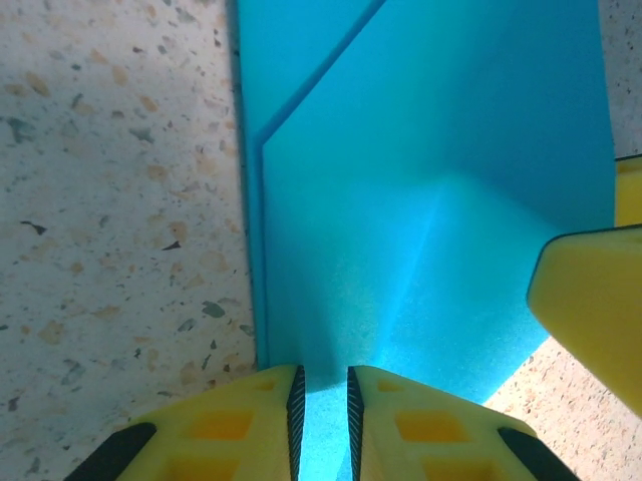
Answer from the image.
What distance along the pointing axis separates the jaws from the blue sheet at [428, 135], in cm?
2.7

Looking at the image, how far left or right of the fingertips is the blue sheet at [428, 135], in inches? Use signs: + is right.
0.9

